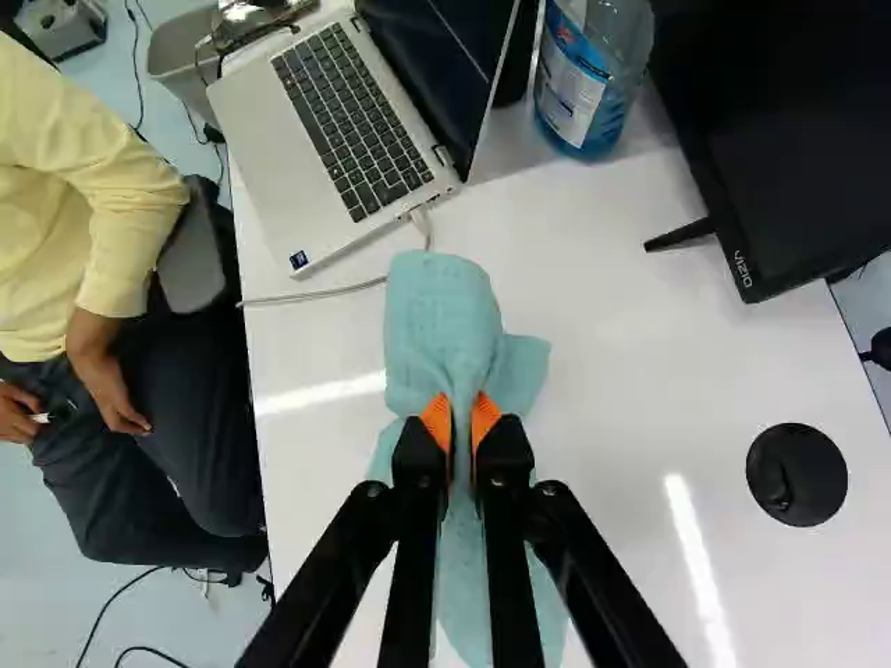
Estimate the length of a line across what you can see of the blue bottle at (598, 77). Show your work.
Real size: about 9.6 cm
Edge pixels: (538, 69), (639, 83)
Size in the image = sqrt((639 - 538)^2 + (83 - 69)^2) = 102 px
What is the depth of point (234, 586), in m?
1.09
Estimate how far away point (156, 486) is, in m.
0.69
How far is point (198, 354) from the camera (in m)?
0.56
